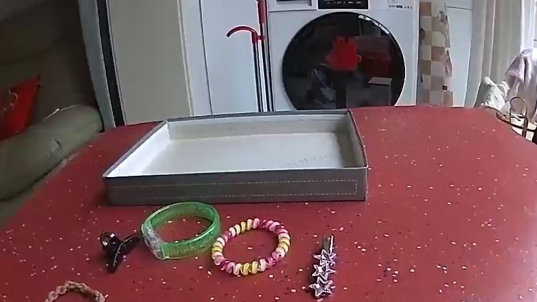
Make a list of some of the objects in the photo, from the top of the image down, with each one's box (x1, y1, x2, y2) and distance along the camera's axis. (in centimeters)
1. gray rectangular tray: [103, 110, 368, 205]; 45.6 cm
2. green bangle: [141, 202, 220, 259]; 29.6 cm
3. colorful beaded bracelet: [211, 218, 291, 275]; 27.3 cm
4. black hair clip: [99, 232, 141, 273]; 28.5 cm
5. silver star hair clip: [308, 235, 337, 298]; 25.4 cm

